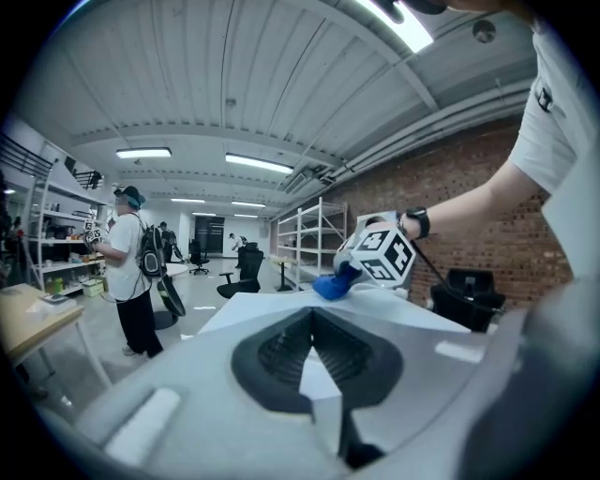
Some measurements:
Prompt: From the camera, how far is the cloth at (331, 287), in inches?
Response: Roughly 12.8 inches.

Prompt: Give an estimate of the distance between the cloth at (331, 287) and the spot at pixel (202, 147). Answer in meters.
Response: Roughly 3.088 meters.

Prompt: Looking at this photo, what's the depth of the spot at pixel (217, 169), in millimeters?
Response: Roughly 2804 millimeters.

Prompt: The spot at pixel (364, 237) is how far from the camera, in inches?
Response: Roughly 9.7 inches.

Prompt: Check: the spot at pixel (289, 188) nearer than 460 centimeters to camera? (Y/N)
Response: Y.

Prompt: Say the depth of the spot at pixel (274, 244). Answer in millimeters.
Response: Roughly 5179 millimeters.

